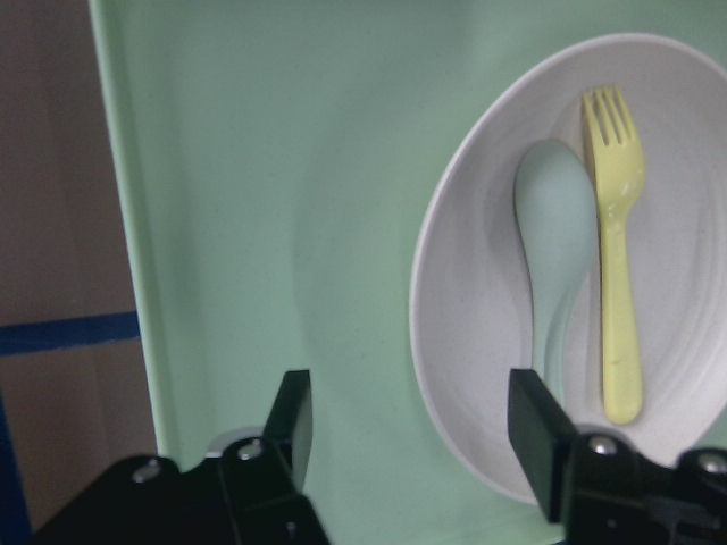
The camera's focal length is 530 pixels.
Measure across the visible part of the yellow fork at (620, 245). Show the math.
Actual size ≈ 15.6 cm
Endpoints: (609, 88), (633, 417)
Size in pixels = √((633 - 609)² + (417 - 88)²) = 330 px
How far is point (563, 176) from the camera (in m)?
0.213
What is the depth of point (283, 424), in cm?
12.2
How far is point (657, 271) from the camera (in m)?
0.265
